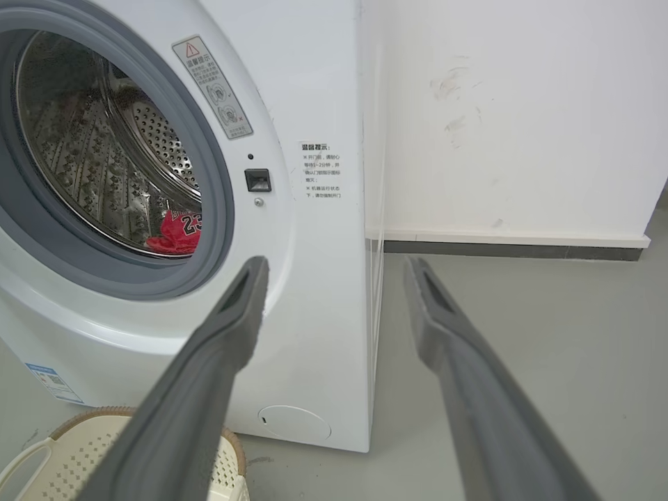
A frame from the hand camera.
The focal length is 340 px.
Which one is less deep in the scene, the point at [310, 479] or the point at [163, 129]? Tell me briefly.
The nearer one is the point at [310, 479].

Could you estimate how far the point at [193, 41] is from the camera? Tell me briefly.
The point at [193, 41] sits about 25.6 centimetres away.

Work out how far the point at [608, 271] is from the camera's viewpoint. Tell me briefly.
87.1 centimetres, roughly.

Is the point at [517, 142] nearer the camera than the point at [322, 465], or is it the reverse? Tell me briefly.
That would be the point at [322, 465].

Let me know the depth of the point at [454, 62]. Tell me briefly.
Somewhere near 71.9 centimetres.

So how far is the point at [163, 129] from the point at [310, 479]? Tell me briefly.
~72.5 centimetres

